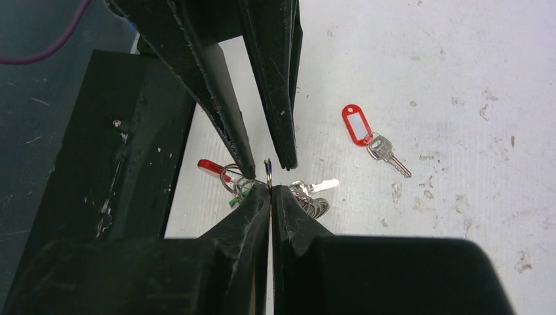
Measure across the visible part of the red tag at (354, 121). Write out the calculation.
Physical size ≈ 4.8 cm
Edge pixels: (347, 105), (366, 144)
Apparent size = sqrt((366 - 347)^2 + (144 - 105)^2) = 43 px
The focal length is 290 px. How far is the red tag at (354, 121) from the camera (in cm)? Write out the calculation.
Depth = focal length * physical size / apparent size = 290 * 4.8 / 43 = 32.4 cm
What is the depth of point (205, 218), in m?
0.289
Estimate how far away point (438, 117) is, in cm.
30.8
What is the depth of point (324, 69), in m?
0.326
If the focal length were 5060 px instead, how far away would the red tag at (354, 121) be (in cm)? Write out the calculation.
Depth = focal length * physical size / apparent size = 5060 * 4.8 / 43 = 564.8 cm
